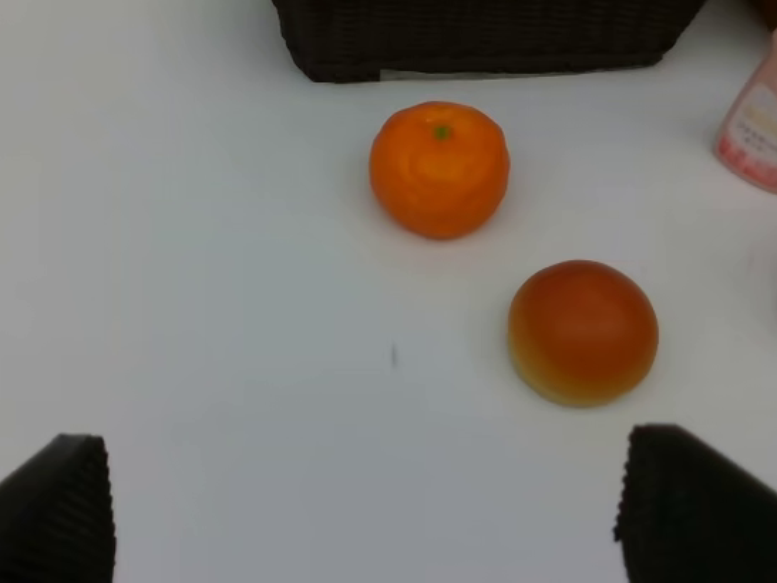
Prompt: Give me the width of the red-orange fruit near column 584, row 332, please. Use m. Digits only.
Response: 0.061

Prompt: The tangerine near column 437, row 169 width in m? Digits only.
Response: 0.068

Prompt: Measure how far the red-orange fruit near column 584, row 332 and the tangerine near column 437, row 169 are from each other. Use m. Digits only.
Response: 0.106

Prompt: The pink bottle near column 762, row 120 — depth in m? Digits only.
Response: 0.429

